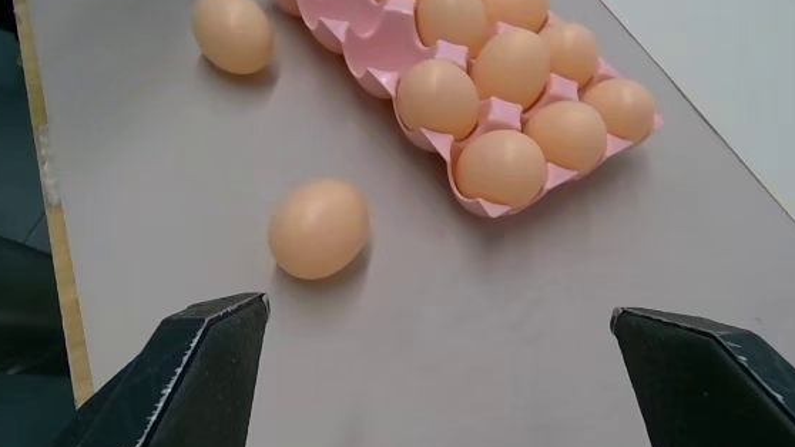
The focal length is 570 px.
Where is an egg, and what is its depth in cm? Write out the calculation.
Location: (231, 26)
Opposite edges: (200, 48), (265, 15)
Size in pixels = sqrt((265 - 200)^2 + (48 - 15)^2) = 73 px
Real size: about 3.8 cm
Distance from the camera = focal length * real size / size in pixels = 570 * 3.8 / 73 = 29.7 cm
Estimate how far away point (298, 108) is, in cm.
30.5
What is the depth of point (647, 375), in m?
0.09
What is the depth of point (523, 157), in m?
0.26
